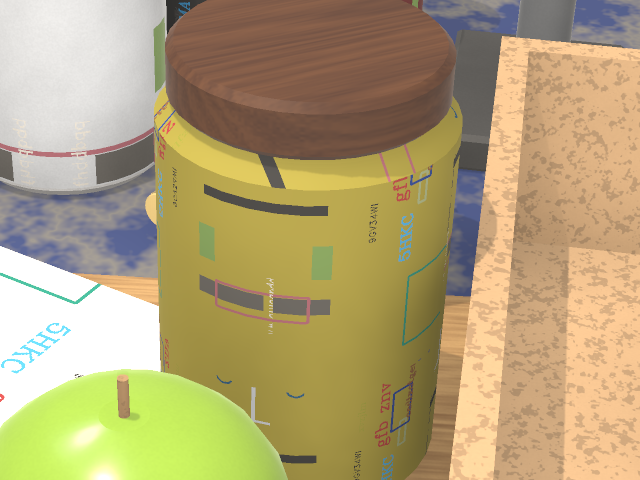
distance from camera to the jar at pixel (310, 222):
34.9 centimetres
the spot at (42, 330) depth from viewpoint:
47.1 centimetres
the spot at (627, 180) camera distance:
50.1 centimetres
